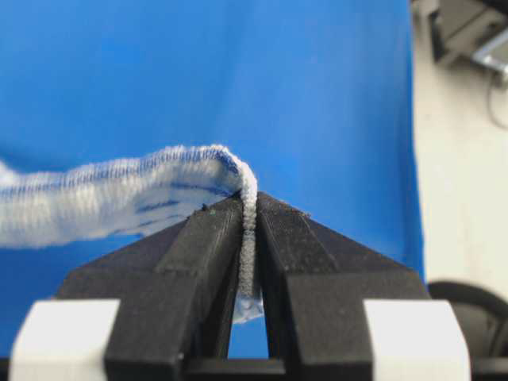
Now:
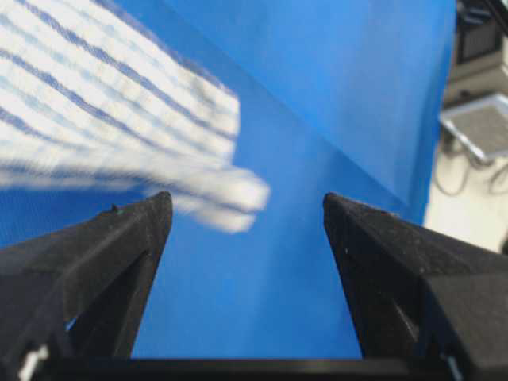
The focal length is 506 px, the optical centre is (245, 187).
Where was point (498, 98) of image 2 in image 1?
out of view
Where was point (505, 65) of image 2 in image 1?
out of view
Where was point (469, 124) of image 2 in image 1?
[502, 58]
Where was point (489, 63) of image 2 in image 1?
out of view
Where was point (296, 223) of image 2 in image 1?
hidden
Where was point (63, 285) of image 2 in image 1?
on the gripper
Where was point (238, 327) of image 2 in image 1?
out of view
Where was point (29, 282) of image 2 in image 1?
on the gripper
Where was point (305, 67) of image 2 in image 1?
[256, 147]
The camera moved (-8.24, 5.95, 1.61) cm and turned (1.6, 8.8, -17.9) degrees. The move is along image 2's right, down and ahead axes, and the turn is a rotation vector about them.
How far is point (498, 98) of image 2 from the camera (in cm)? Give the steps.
Match in image 1: out of view, so can't triangulate
Depth by eye: about 114.3 cm
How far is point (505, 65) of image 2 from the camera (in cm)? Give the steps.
Match in image 1: out of view, so can't triangulate
Depth by eye: about 108.9 cm
